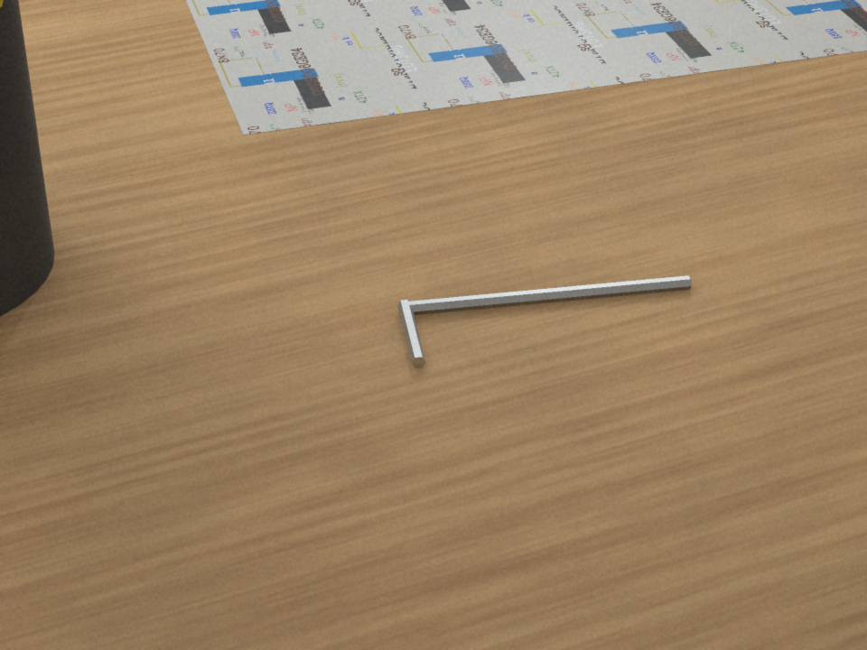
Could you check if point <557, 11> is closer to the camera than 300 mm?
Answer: no
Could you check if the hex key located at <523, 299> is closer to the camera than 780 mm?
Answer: yes
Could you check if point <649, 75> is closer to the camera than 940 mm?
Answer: yes
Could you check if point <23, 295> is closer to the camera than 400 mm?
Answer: no
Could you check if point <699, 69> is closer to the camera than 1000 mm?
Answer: yes
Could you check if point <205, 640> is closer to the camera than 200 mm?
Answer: no
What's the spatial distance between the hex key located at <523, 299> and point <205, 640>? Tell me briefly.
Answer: Around 162 mm, point to point.
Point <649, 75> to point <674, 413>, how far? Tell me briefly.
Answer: The distance is about 215 mm.
